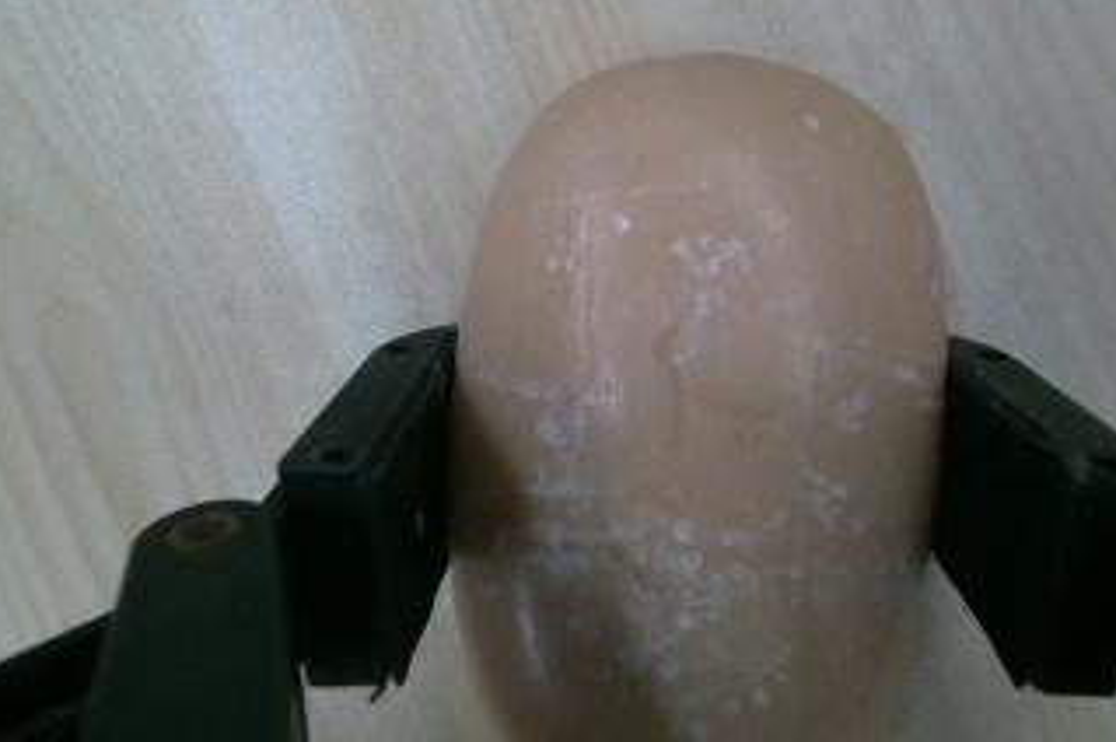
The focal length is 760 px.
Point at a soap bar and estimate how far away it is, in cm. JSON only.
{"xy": [697, 376], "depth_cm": 7.1}
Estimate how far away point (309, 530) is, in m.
0.065
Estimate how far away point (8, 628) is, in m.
0.112
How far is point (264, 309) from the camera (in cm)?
10.8
